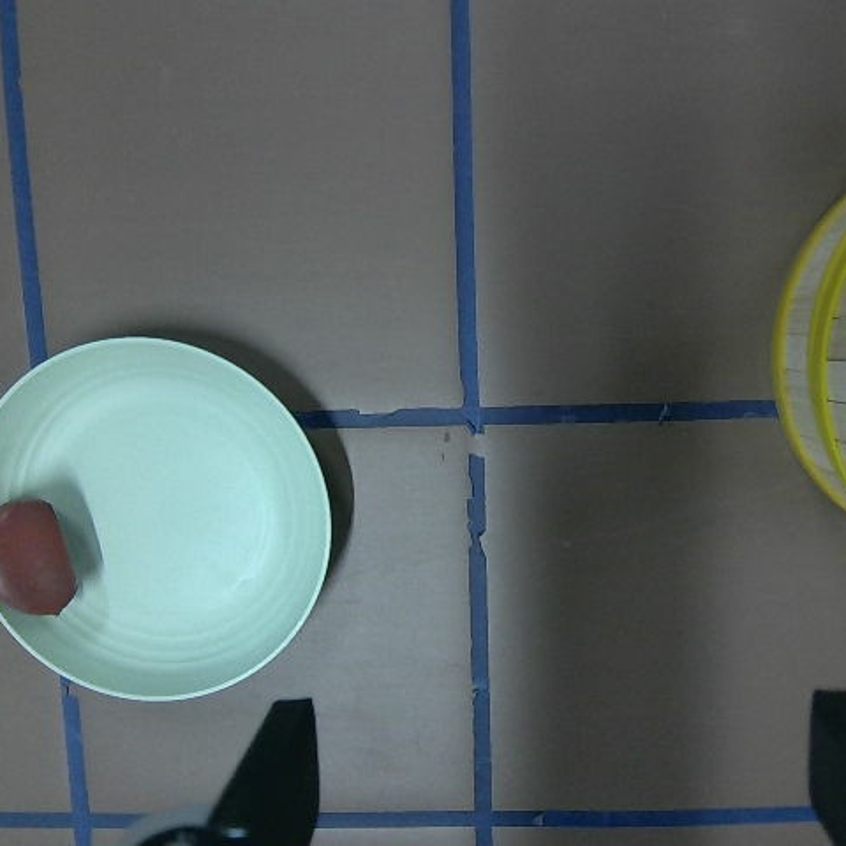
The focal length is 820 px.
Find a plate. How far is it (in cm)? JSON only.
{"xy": [192, 527], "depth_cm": 46.4}
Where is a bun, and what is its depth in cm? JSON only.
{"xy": [29, 556], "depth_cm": 43.0}
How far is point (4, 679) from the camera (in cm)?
48.2
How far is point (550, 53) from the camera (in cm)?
43.2
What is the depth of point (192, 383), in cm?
44.7
